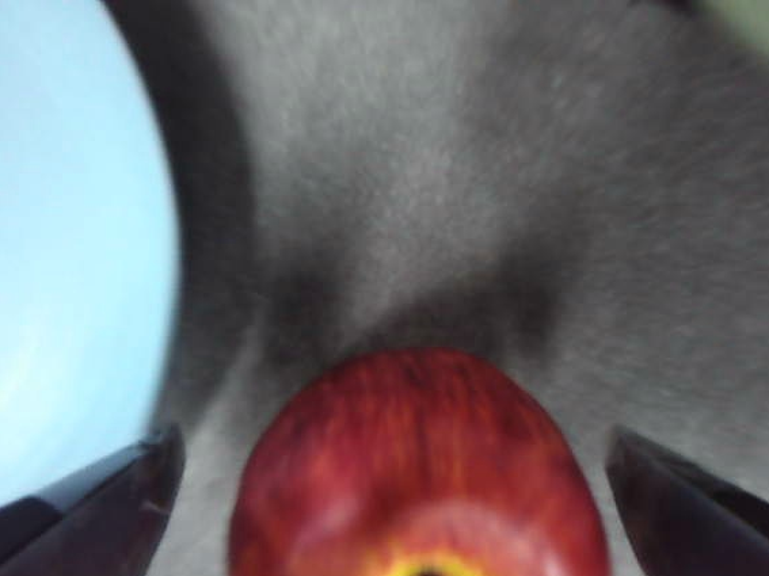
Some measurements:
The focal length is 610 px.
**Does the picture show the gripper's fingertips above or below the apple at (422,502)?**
Above.

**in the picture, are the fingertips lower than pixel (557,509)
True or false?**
False.

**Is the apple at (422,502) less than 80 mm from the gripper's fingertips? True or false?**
True.

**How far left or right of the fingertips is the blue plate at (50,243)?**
Left: 8.3 cm.

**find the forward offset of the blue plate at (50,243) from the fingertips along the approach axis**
Approximately 2.9 cm.

